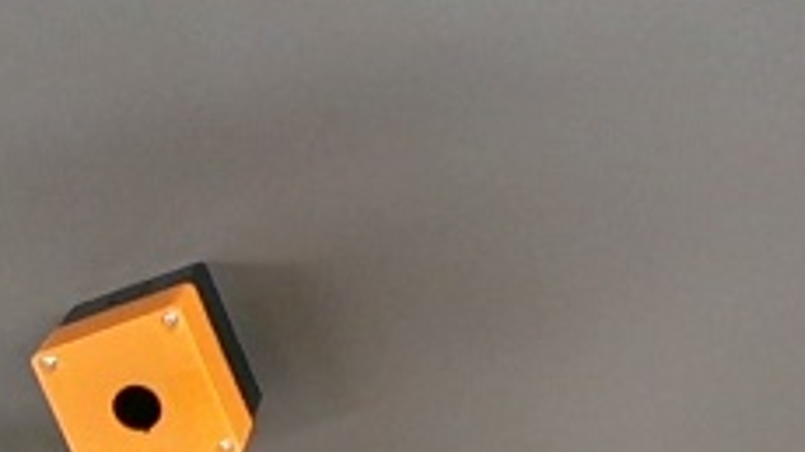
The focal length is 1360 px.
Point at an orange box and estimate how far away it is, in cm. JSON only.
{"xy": [148, 380], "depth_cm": 59.8}
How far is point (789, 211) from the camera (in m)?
0.651
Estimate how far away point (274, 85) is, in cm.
63.8
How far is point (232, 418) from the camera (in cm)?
60.8
